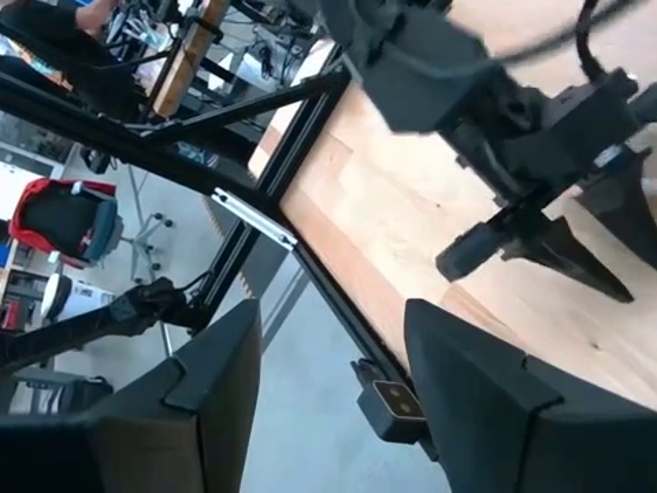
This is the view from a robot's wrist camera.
Judging from the image, how far is the spot at (97, 371) from the spot at (400, 344), in millimetres? Reply in plain English.
Answer:
Approximately 4463 mm.
Tell me how far into the scene the spot at (467, 289) sits, measured from the camera. Report lengths in millimetres. Reply in plain English.
Answer:
It's about 413 mm away.
depth of the spot at (178, 45) relative to the spot at (487, 21), how much more
Report lengths in millimetres. Reply in plain English.
Answer:
I'd say 1258 mm.
In this picture, how far from the camera is the spot at (345, 308), in millimetres? Reply in plain English.
Answer:
It's about 527 mm away.
How far do you reckon the spot at (345, 308) is from the spot at (178, 45), in millimetres? Reply in plain English.
Answer:
Somewhere around 1643 mm.
What's the depth to the spot at (479, 343), in millimetres? Reply in plain English.
Answer:
Somewhere near 82 mm.
How far would I have to move to get from the spot at (487, 21) to the spot at (479, 343) in a straight line, in millimetres? Reply in plain English.
Answer:
Best guess: 514 mm.
